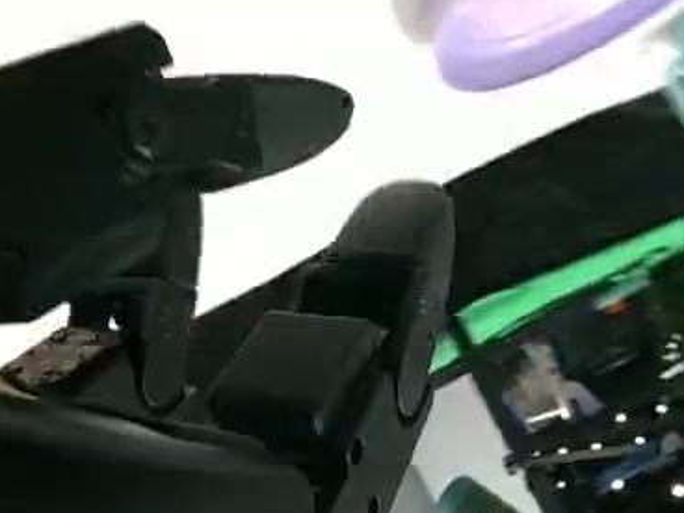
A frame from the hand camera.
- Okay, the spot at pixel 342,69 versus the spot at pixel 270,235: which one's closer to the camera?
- the spot at pixel 342,69
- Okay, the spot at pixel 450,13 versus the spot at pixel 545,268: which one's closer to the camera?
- the spot at pixel 450,13
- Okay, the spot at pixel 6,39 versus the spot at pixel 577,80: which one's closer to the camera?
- the spot at pixel 6,39
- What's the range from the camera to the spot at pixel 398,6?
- approximately 0.30 meters
